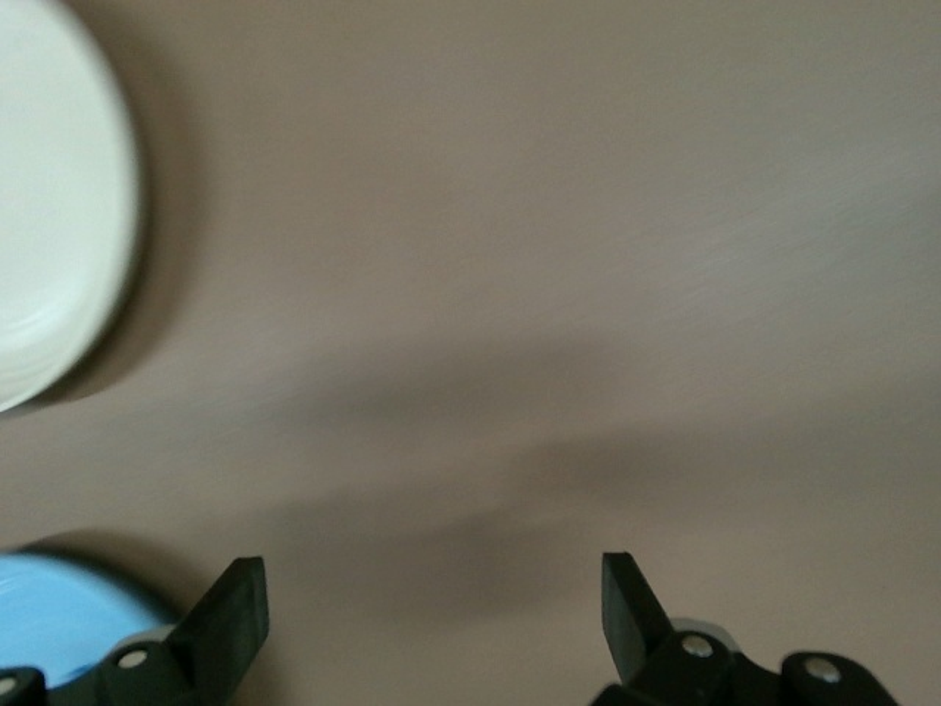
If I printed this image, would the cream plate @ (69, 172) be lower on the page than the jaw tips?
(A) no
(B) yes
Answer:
(A)
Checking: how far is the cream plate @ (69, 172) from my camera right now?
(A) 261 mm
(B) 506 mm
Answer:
(A)
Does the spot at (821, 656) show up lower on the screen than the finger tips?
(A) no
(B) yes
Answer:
(B)
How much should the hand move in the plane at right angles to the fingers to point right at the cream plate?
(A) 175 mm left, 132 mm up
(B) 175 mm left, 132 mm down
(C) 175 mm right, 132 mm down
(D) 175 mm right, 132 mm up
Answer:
(A)
